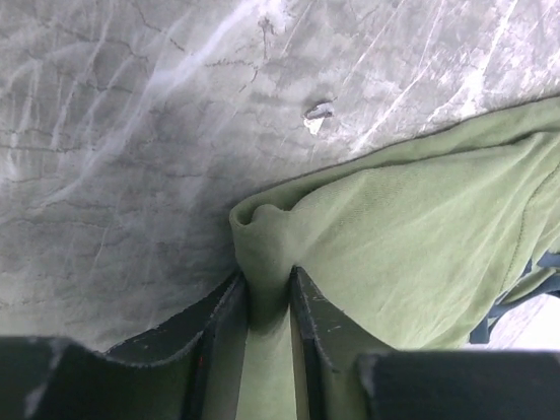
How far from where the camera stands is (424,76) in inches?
6.01

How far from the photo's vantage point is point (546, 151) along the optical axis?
21.6cm

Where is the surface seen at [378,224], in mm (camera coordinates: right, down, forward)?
(41, 6, 165)

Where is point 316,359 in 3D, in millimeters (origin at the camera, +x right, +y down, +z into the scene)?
(6, 26, 67)

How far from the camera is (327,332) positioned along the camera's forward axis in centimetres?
8.4

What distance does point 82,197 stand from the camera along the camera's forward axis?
100mm

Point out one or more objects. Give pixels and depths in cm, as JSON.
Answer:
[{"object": "cloth", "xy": [416, 233], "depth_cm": 18.6}]

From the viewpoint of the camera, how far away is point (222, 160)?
0.119m

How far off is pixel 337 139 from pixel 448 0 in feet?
0.201

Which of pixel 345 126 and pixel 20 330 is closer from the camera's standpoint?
pixel 20 330

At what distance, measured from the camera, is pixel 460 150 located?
18.5 centimetres

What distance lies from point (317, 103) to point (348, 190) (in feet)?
0.117

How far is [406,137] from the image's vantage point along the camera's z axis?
166 millimetres

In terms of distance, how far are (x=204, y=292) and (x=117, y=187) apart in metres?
0.055

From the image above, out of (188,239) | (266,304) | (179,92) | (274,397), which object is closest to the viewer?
(179,92)

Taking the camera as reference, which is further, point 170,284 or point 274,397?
point 274,397

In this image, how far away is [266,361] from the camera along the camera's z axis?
170 mm

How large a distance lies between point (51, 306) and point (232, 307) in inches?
2.01
